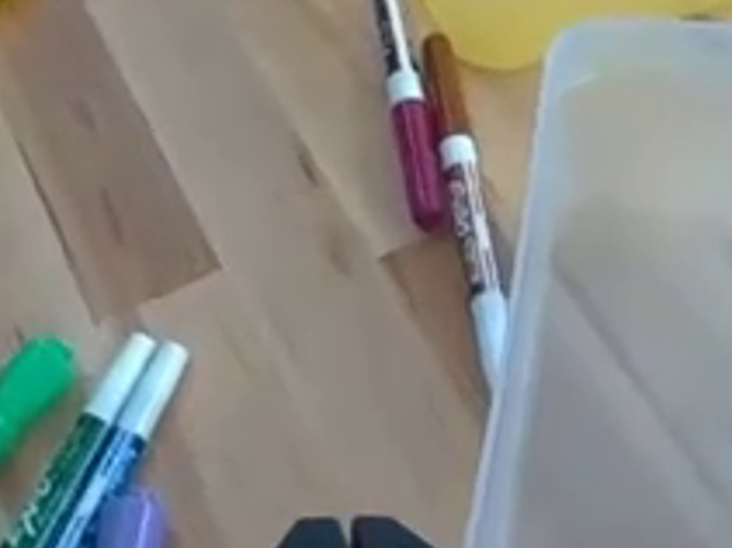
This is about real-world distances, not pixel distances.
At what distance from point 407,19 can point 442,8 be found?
0.019m

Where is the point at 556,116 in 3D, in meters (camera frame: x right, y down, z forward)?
(0.050, -0.042, 0.314)

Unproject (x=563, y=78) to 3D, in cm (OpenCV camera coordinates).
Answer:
(5.1, -5.1, 30.9)

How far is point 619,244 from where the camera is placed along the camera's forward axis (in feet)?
1.139

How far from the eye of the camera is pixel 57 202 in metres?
0.367

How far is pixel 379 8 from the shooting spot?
40.0cm

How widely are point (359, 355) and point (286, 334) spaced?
2.3 centimetres

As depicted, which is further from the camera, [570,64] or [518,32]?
[518,32]

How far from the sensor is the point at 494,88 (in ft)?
1.264

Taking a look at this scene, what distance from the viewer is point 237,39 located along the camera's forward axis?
15.99 inches

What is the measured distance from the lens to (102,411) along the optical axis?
31.1 centimetres

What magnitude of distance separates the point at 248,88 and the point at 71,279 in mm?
94

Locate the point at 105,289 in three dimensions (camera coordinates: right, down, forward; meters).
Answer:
(-0.081, 0.005, 0.345)

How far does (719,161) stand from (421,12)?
4.48 inches

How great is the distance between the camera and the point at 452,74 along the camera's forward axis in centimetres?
37.9

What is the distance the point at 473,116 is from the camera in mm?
378

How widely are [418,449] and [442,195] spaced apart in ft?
0.274

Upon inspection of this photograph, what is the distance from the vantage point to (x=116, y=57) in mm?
405

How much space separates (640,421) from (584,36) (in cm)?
10.4
